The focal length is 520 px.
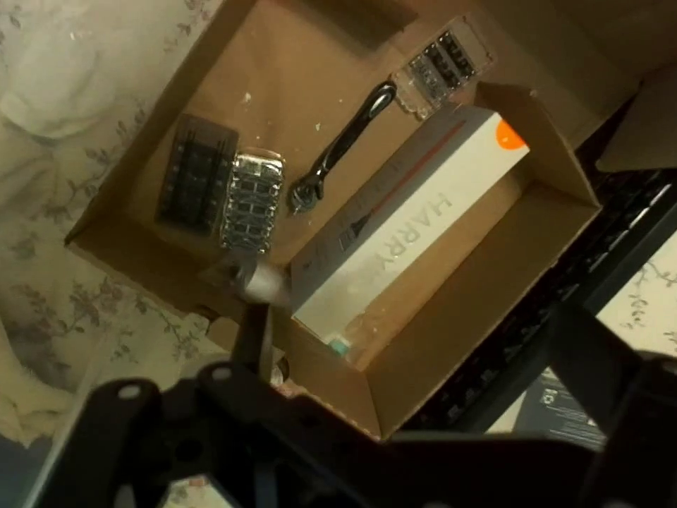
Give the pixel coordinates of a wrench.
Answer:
(348, 140)

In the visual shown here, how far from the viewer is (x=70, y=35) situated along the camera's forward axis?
0.370m

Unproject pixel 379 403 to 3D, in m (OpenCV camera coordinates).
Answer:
(0.035, 0.132, 0.456)

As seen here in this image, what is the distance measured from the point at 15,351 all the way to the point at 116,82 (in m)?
0.270

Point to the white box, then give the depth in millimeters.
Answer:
[400,240], 349 millimeters

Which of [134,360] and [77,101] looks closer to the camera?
[77,101]

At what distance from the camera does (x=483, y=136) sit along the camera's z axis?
1.084 feet

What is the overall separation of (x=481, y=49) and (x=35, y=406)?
462 millimetres

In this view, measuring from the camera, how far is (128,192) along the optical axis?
1.406 ft

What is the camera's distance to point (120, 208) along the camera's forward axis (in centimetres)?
43.2

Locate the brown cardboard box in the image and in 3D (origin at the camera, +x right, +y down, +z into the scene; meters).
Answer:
(448,331), at (0.092, 0.065, 0.438)

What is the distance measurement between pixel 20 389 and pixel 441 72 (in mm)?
417

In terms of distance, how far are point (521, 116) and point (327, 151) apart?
151 millimetres

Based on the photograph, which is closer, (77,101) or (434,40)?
(77,101)

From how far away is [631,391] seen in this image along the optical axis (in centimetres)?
10.4

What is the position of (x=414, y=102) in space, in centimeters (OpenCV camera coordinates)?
(6.2, -12.4, 42.7)

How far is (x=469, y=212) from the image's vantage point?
46.6cm

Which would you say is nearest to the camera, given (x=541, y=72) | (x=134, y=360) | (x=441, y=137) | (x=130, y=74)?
(x=441, y=137)

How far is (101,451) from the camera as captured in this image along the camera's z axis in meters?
0.089

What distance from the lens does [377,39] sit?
410mm
